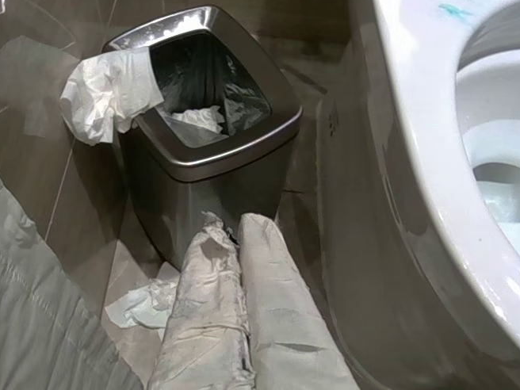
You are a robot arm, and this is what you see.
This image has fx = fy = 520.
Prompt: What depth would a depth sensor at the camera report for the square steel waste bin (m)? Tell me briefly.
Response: 0.552 m, roughly.

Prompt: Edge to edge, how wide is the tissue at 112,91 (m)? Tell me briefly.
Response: Best guess: 0.102 m.

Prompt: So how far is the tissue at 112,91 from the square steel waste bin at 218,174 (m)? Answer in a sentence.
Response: I get 0.146 m.

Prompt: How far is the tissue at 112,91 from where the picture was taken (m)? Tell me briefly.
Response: 0.557 m or so.

